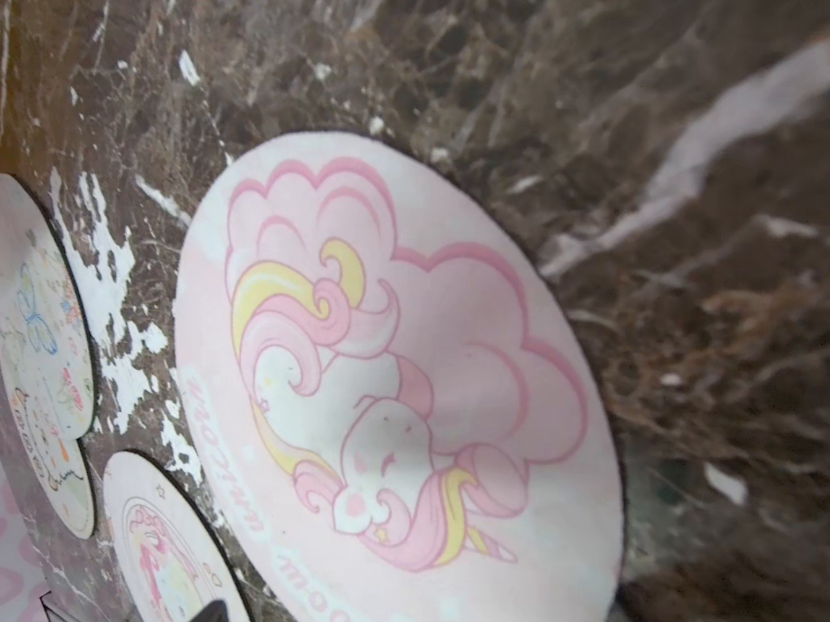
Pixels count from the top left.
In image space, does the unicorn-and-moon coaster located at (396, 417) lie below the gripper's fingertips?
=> No.
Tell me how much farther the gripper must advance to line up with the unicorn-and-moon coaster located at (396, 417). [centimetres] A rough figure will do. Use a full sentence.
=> The forward distance from the fingertips along the tool axis to the unicorn-and-moon coaster located at (396, 417) is 3 centimetres.
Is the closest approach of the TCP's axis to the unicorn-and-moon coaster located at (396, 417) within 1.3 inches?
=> Yes.
